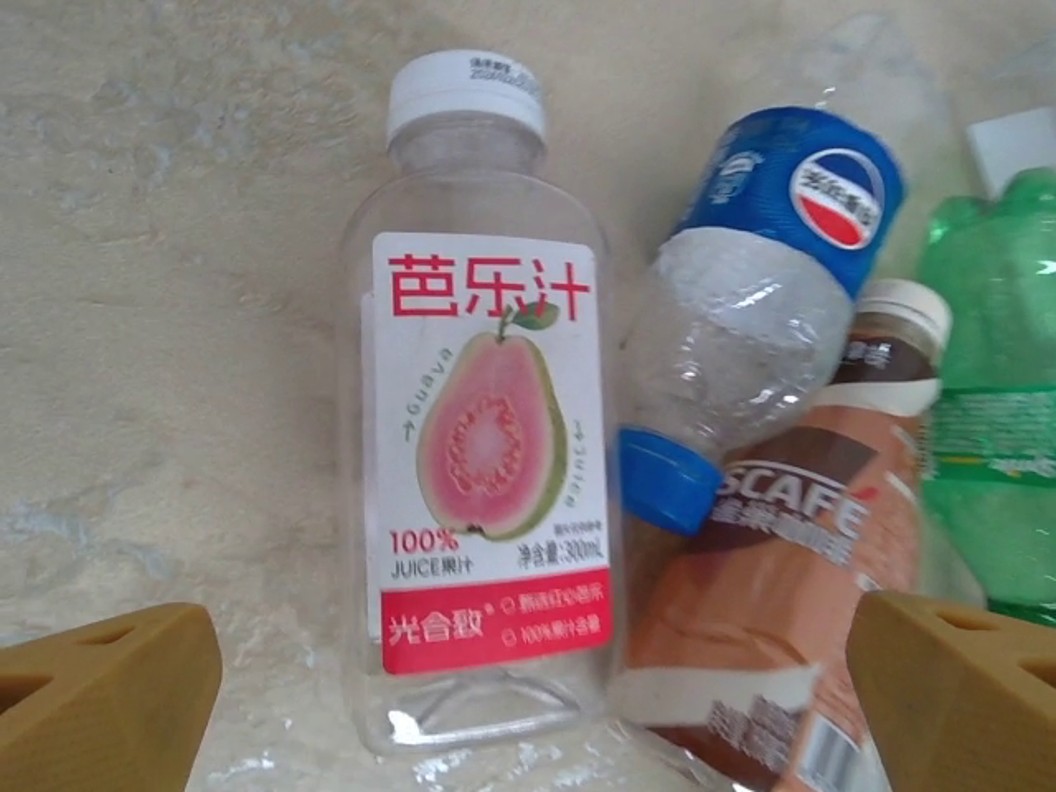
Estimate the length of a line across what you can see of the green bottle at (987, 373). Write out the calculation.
Physical span ~ 12.7 cm
Edge pixels: (987, 202), (987, 593)
Span in pixels = 593 - 202 = 391 px
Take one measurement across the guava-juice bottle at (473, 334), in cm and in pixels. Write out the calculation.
Physical span ~ 15.5 cm
Edge pixels: (465, 51), (486, 740)
Span in pixels = sqrt((486 - 465)**2 + (740 - 51)**2) = 689 px
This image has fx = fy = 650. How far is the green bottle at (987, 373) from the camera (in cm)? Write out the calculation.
Distance = focal length * physical span / span in pixels = 650 * 12.7 / 391 = 21.1 cm
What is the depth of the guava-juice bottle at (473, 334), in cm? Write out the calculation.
Distance = focal length * physical span / span in pixels = 650 * 15.5 / 689 = 14.6 cm
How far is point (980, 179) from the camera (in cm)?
26.0
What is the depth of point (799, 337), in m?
0.159
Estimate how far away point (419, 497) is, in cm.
13.2
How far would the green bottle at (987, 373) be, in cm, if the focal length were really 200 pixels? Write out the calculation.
Distance = focal length * physical span / span in pixels = 200 * 12.7 / 391 = 6.5 cm
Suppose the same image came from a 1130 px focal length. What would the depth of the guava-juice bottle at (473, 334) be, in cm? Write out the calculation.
Distance = focal length * physical span / span in pixels = 1130 * 15.5 / 689 = 25.4 cm
